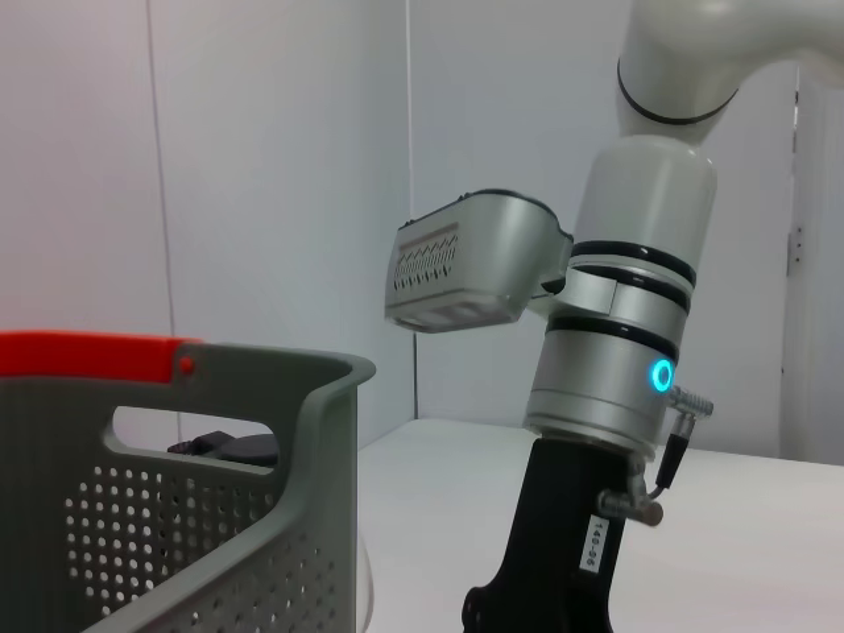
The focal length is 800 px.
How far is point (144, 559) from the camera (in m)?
0.433
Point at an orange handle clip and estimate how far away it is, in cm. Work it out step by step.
Location: (92, 354)
Endpoints: (97, 377), (99, 333)
Apparent size = √((99 - 97)² + (377 - 333)²) = 44 px
Actual size ≈ 2.4 cm
Depth = focal length × actual size / apparent size = 800 × 2.4 / 44 = 43.6 cm
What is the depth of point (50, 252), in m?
0.490
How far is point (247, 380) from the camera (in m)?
0.392
